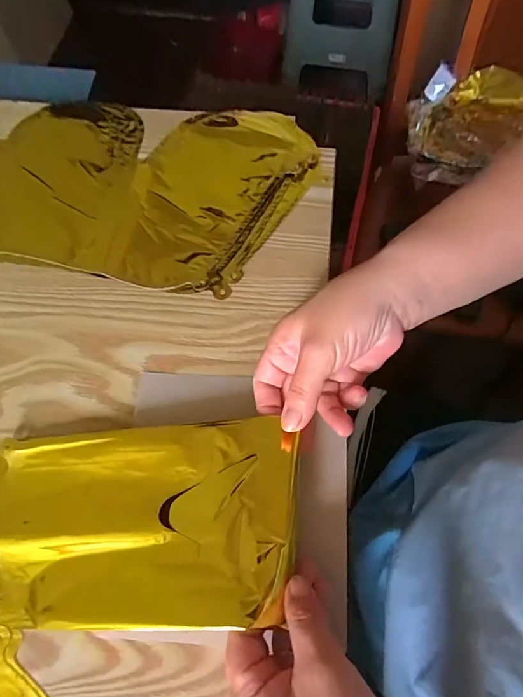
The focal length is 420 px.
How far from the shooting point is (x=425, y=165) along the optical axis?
814 millimetres

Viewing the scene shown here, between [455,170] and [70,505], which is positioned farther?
[455,170]

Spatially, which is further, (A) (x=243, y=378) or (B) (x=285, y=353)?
(A) (x=243, y=378)

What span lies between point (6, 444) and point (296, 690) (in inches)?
10.32

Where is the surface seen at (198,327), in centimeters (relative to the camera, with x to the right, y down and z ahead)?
(-5.3, -1.1, 36.5)

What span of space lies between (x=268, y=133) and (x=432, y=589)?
44.3cm

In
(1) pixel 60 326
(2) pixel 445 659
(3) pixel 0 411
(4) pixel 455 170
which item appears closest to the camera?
(2) pixel 445 659

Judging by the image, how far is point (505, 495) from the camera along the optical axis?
0.242 m

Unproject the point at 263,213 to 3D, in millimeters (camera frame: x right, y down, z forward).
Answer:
(3, -116, 418)

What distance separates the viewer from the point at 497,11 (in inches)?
32.88

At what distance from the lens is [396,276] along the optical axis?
26.1 cm

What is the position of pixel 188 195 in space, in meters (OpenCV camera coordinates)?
(-0.068, -0.134, 0.432)

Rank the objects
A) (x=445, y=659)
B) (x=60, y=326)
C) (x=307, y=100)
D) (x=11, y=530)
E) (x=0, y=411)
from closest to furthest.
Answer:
(x=445, y=659)
(x=11, y=530)
(x=0, y=411)
(x=60, y=326)
(x=307, y=100)

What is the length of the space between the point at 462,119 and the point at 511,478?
2.663 ft

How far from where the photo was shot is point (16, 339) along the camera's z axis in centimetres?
36.7

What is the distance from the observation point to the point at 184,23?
1.880 meters

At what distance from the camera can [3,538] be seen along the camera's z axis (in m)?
0.282

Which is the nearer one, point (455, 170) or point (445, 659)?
point (445, 659)

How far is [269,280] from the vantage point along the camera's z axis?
0.385 metres

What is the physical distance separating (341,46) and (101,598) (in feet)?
6.228

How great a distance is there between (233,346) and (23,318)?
0.602 ft

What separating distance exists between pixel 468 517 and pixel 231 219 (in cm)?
32.2

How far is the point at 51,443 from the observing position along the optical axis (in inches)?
12.06
